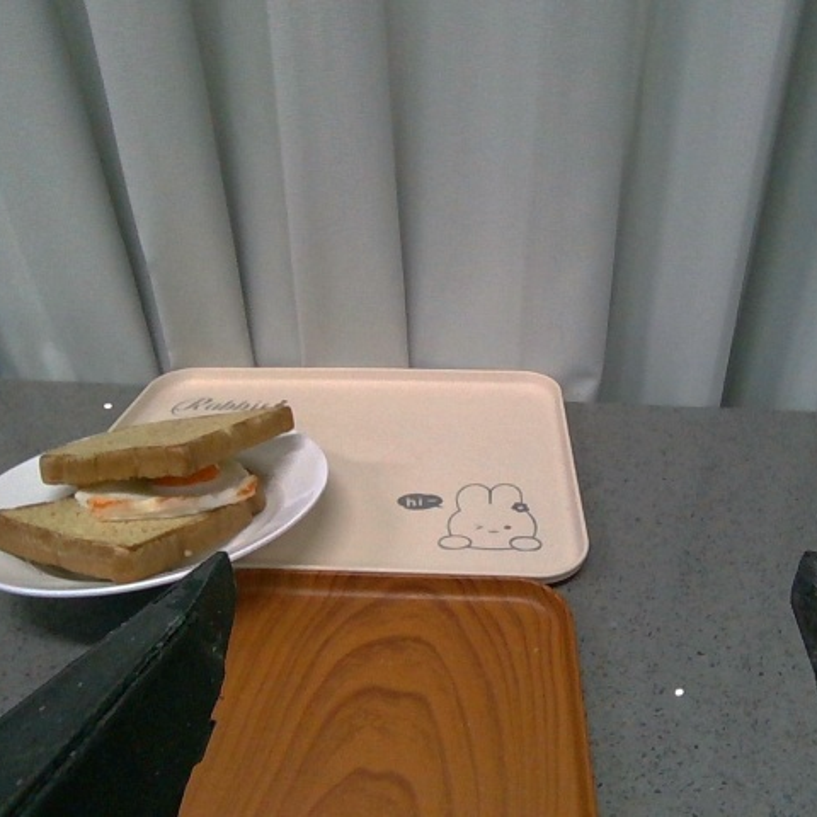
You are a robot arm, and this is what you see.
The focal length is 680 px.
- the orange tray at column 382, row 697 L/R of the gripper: left
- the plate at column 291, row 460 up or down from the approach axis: down
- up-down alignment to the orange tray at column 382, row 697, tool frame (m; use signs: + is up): -0.23
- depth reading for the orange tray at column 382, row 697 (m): 0.35
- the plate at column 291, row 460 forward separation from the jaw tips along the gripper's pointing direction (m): 0.34
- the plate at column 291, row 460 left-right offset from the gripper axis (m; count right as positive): -0.12
